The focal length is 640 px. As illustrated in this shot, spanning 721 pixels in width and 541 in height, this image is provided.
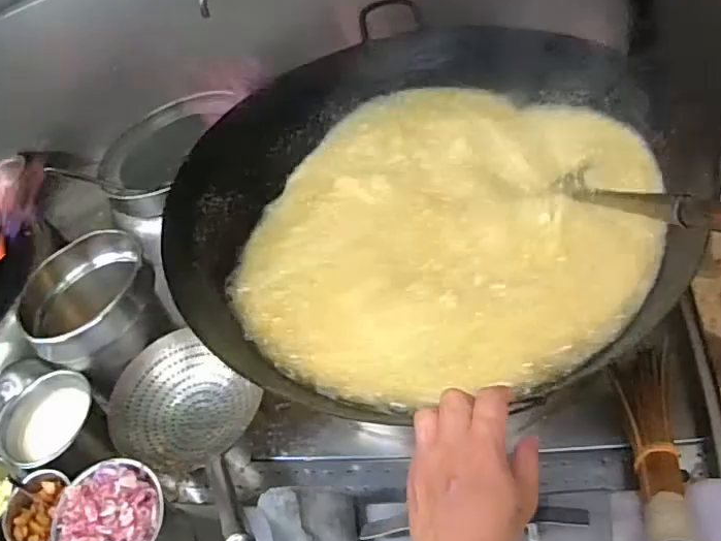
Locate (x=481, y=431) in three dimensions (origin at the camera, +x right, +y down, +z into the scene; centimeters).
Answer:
(8.5, 11.1, 42.8)

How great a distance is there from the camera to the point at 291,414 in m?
0.911

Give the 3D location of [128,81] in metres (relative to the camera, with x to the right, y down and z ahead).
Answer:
(-0.498, -0.424, 1.282)

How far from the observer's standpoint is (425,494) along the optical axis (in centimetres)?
42.6

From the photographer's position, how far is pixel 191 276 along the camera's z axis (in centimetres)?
75.0

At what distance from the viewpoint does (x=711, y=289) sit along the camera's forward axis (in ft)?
2.725

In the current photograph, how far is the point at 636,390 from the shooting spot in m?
0.745

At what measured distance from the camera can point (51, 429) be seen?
84.3 centimetres

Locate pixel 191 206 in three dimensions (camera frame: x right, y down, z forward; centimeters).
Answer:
(-22.5, -8.8, 83.3)

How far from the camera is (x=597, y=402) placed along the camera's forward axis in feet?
2.499

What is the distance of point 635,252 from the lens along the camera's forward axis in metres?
0.671

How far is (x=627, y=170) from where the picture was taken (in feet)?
2.495
